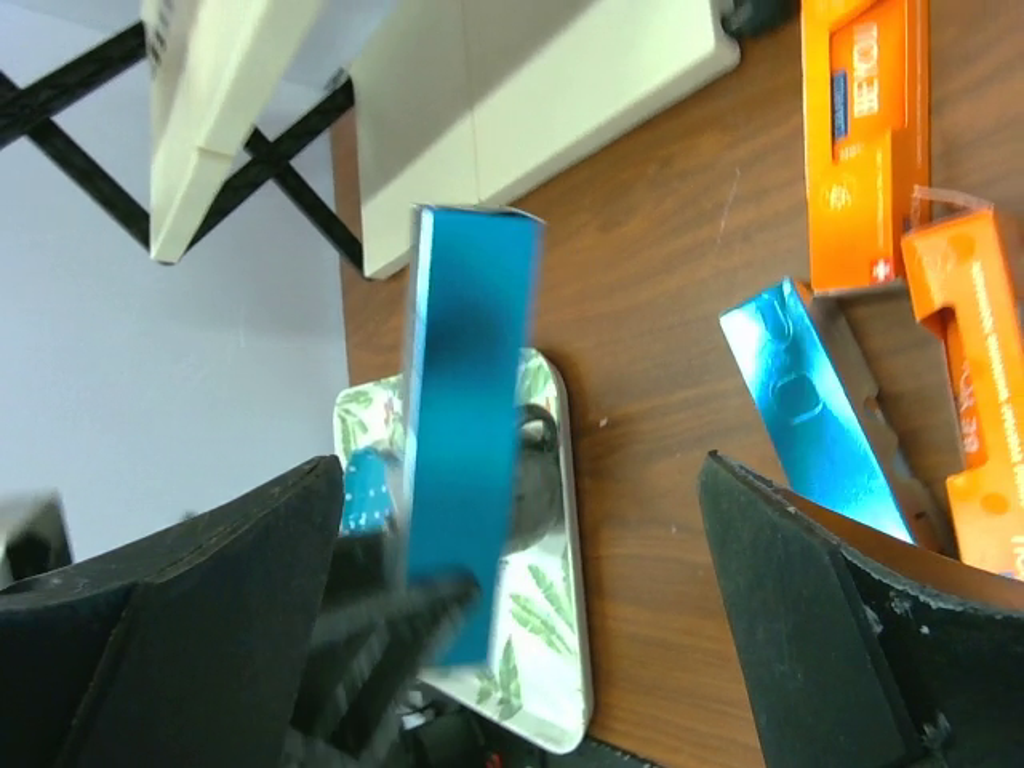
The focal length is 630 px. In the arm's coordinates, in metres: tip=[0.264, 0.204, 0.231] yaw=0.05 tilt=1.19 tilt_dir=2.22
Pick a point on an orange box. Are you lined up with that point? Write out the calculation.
Orange box: at (866, 47)
Where the gripper would land if it went straight down: (881, 438)
Error right in the picture ≈ -0.011 m
Error up in the picture ≈ 0.168 m
Picture right, in the arm's axes = (cos(yaw), sin(yaw)) = (cos(0.05), sin(0.05)) = (0.999, 0.050)
Picture up, in the arm's axes = (-sin(yaw), cos(yaw)) = (-0.050, 0.999)
Move = error right · picture right + error up · picture up = -0.011 · (0.999, 0.050) + 0.168 · (-0.050, 0.999) = (-0.019, 0.167) m
Goal = tip + move = (0.264, 0.204) + (-0.019, 0.167) = (0.245, 0.371) m
Distance to move = √((-0.019)² + 0.167²) = 0.168 m
Lined up (within 0.02 m)? 0.168 ≥ 0.02, so no
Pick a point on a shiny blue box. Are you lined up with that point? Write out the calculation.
Shiny blue box: at (802, 364)
Where the gripper would land if it went straight down: (881, 438)
Error right in the picture ≈ -0.029 m
Error up in the picture ≈ 0.032 m
Picture right, in the arm's axes = (cos(yaw), sin(yaw)) = (cos(0.05), sin(0.05)) = (0.999, 0.050)
Picture up, in the arm's axes = (-sin(yaw), cos(yaw)) = (-0.050, 0.999)
Move = error right · picture right + error up · picture up = -0.029 · (0.999, 0.050) + 0.032 · (-0.050, 0.999) = (-0.031, 0.031) m
Goal = tip + move = (0.264, 0.204) + (-0.031, 0.031) = (0.233, 0.235) m
Distance to move = √((-0.031)² + 0.031²) = 0.044 m
Lined up (within 0.02 m)? 0.044 ≥ 0.02, so no
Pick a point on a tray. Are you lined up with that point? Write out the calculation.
Tray: at (538, 696)
Where the gripper would land if it went straight down: (881, 438)
Error right in the picture ≈ -0.281 m
Error up in the picture ≈ -0.224 m
Picture right, in the arm's axes = (cos(yaw), sin(yaw)) = (cos(0.05), sin(0.05)) = (0.999, 0.050)
Picture up, in the arm's axes = (-sin(yaw), cos(yaw)) = (-0.050, 0.999)
Move = error right · picture right + error up · picture up = -0.281 · (0.999, 0.050) + (-0.224) · (-0.050, 0.999) = (-0.270, -0.238) m
Goal = tip + move = (0.264, 0.204) + (-0.270, -0.238) = (-0.006, -0.034) m
Distance to move = √((-0.270)² + (-0.238)²) = 0.360 m
Lined up (within 0.02 m)? 0.360 ≥ 0.02, so no
